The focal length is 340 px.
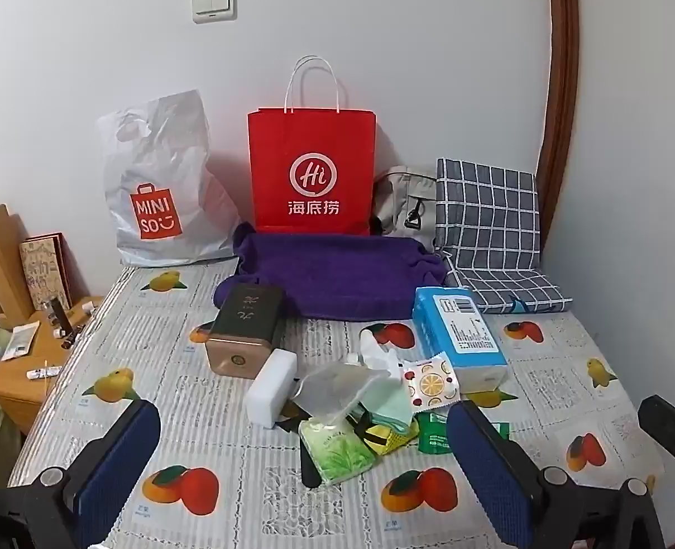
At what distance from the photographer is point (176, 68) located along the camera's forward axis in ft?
1.853

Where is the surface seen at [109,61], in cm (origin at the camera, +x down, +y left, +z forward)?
(-48.5, 47.5, 51.6)

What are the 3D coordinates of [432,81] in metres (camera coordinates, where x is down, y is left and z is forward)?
(-0.426, -0.216, 0.651)

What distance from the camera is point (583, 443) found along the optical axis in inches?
13.00

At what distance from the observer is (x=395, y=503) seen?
282mm

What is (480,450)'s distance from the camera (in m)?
0.083

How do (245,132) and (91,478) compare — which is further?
(245,132)

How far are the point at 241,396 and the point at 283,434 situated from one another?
0.076m

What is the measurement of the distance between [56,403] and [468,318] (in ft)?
1.892

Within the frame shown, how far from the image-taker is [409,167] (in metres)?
0.646

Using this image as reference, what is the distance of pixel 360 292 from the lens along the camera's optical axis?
0.569 m

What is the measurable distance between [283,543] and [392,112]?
2.494 feet

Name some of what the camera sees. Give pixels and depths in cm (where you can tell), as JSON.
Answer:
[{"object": "small green tissue packet", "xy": [336, 454], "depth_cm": 29.9}, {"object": "table", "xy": [605, 419]}]

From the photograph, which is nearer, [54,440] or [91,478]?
[91,478]

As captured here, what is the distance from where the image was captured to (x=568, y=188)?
2.342 ft

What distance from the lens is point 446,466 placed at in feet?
1.045

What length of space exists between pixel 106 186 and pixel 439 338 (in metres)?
0.614

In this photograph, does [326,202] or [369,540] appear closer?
[369,540]
